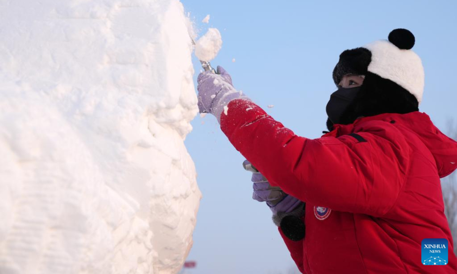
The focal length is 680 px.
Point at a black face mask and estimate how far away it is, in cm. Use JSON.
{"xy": [340, 102], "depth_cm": 215.8}
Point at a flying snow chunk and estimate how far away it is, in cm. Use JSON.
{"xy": [208, 45], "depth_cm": 202.0}
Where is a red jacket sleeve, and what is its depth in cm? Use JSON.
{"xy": [322, 160], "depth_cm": 181.9}
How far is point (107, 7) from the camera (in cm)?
184.4
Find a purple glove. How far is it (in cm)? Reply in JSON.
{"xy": [216, 92], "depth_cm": 202.2}
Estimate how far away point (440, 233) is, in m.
1.917
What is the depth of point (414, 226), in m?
1.888
